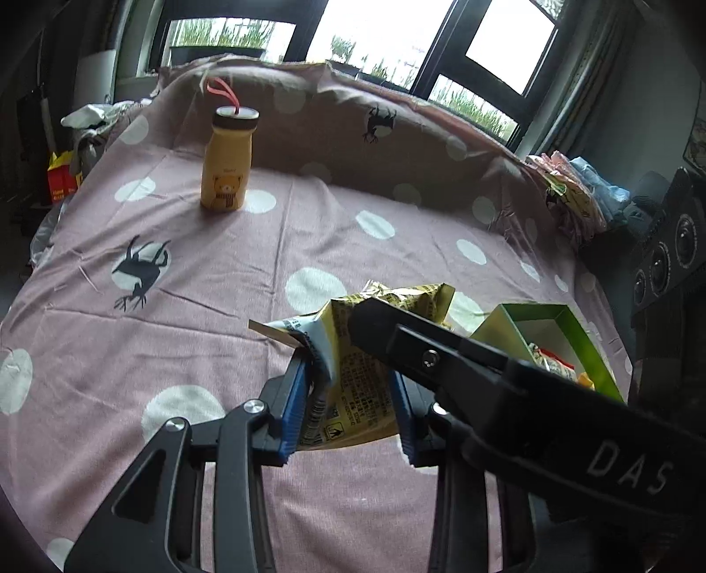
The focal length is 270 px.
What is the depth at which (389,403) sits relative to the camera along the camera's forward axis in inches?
4.79

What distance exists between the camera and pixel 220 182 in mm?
299

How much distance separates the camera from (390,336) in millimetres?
87

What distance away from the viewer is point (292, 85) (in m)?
0.426

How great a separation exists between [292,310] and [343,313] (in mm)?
152

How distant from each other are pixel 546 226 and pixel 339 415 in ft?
2.740

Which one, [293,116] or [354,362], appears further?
[293,116]

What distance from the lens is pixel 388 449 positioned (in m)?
0.187

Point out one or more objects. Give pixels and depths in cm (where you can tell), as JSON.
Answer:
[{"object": "yellow bear bottle", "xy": [227, 167], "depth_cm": 28.9}, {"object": "windows", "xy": [388, 31]}, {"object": "yellow snack packet", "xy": [353, 375], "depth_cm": 11.9}, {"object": "pink spotted cloth", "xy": [220, 273], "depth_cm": 25.5}, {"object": "green box", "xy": [573, 334], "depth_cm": 31.3}]

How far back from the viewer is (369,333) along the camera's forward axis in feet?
0.305

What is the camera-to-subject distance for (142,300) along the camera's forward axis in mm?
192

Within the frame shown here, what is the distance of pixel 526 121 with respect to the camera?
3.523 ft

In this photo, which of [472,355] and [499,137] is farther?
[499,137]

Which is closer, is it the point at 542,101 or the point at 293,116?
the point at 293,116

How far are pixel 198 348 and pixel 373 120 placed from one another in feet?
1.719

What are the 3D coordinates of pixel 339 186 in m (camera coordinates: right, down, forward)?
(-0.027, -0.193, 0.488)

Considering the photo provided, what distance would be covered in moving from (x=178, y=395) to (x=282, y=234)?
0.742 feet

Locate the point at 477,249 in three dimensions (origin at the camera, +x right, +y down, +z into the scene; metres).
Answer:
(0.242, -0.077, 0.492)
